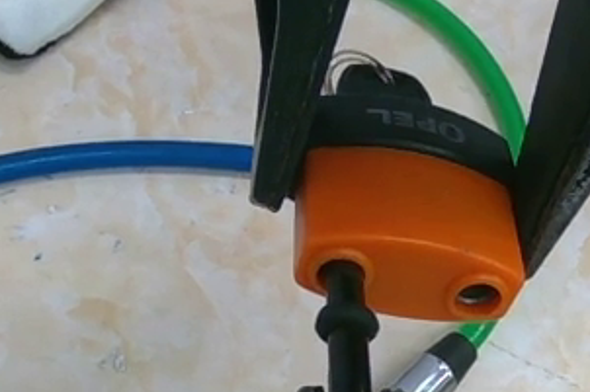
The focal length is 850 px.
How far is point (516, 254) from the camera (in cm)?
15.5
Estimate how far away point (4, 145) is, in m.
0.396
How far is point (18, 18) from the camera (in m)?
0.408
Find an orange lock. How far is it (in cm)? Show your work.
Pixel: (399, 211)
Edge pixels: (295, 233), (514, 233)
Apparent size = 514 - 295 = 219 px
Real size ~ 4.1 cm
Depth = focal length * real size / apparent size = 850 * 4.1 / 219 = 15.9 cm
